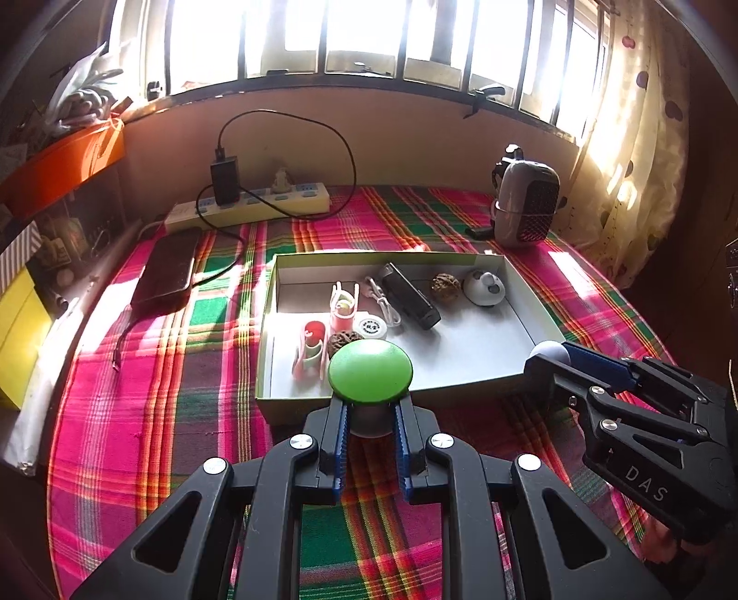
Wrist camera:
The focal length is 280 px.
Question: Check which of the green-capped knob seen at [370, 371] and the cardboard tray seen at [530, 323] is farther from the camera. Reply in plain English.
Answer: Out of the green-capped knob seen at [370, 371] and the cardboard tray seen at [530, 323], the one further from the camera is the cardboard tray.

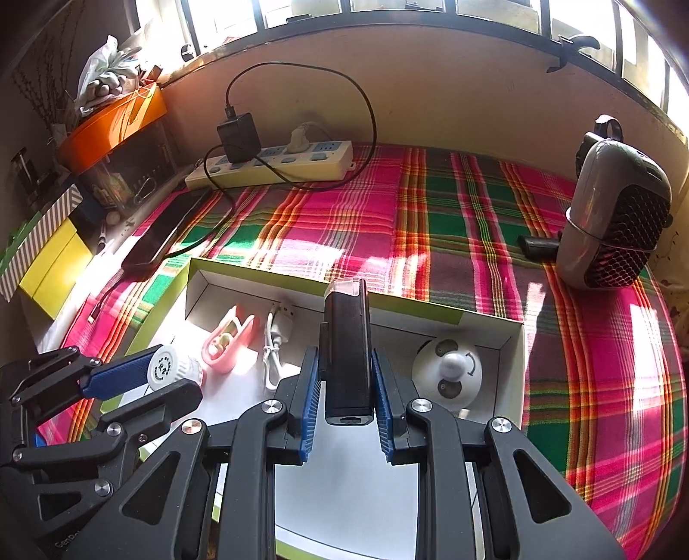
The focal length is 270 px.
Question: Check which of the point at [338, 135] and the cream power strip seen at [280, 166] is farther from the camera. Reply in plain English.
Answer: Out of the point at [338, 135] and the cream power strip seen at [280, 166], the one further from the camera is the point at [338, 135].

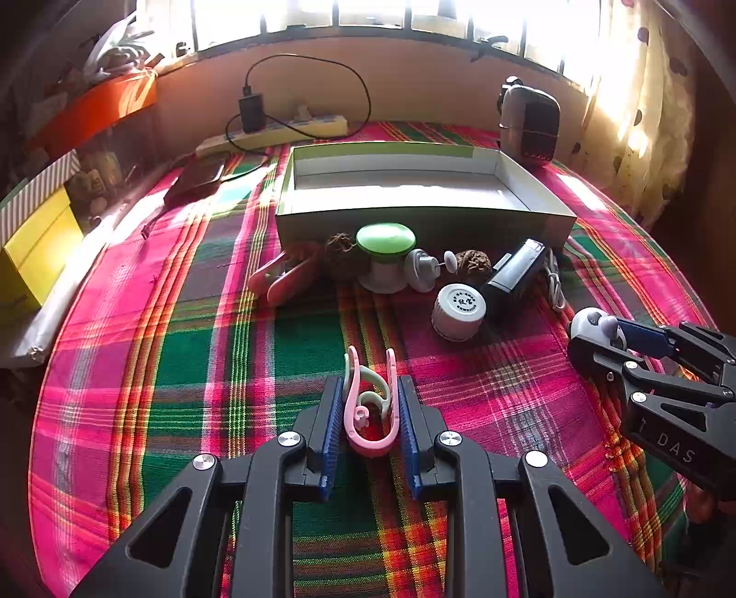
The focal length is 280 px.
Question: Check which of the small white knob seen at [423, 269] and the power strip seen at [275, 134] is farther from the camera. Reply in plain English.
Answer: Out of the small white knob seen at [423, 269] and the power strip seen at [275, 134], the one further from the camera is the power strip.

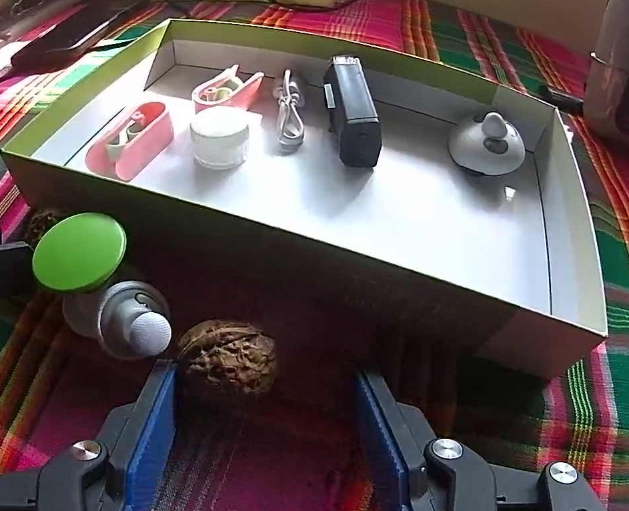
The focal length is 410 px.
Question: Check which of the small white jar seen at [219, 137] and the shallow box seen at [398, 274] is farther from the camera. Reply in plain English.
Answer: Out of the small white jar seen at [219, 137] and the shallow box seen at [398, 274], the one further from the camera is the small white jar.

